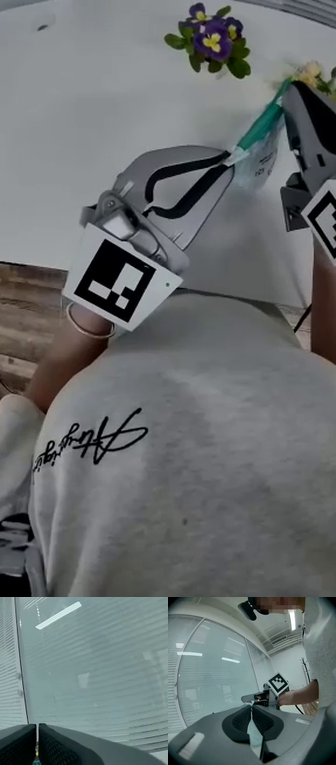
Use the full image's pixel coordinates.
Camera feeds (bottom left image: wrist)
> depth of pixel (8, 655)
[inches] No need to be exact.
23 inches
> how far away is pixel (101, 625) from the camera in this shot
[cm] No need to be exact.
43 centimetres
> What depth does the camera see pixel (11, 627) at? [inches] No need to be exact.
23 inches
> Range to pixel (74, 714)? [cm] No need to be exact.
47 centimetres
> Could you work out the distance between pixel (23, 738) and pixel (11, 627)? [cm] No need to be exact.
76 centimetres
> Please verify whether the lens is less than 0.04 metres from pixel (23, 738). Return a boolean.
false
